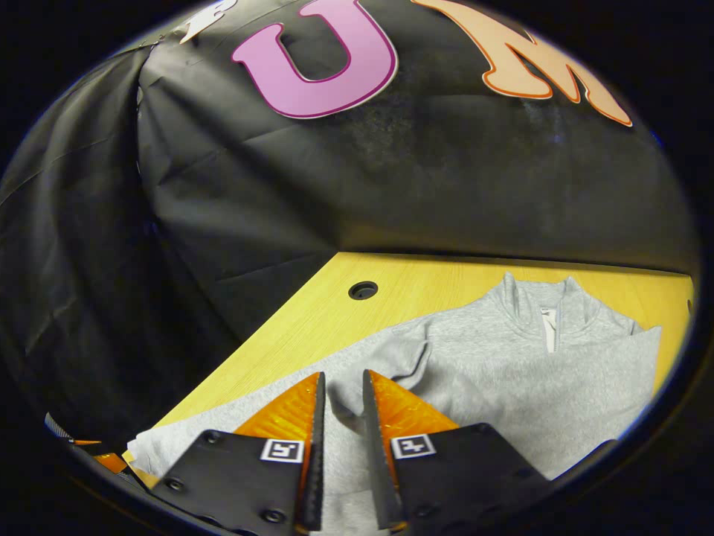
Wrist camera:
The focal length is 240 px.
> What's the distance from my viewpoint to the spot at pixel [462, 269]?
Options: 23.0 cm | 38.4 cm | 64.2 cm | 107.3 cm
38.4 cm
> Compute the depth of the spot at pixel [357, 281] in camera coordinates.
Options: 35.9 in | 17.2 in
17.2 in
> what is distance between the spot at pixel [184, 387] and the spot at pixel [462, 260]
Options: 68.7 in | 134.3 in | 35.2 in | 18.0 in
35.2 in
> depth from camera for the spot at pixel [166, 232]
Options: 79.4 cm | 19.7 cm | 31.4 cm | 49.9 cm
49.9 cm
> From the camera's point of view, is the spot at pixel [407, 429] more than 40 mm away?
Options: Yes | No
Yes
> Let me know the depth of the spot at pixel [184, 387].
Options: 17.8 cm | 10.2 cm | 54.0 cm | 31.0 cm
54.0 cm
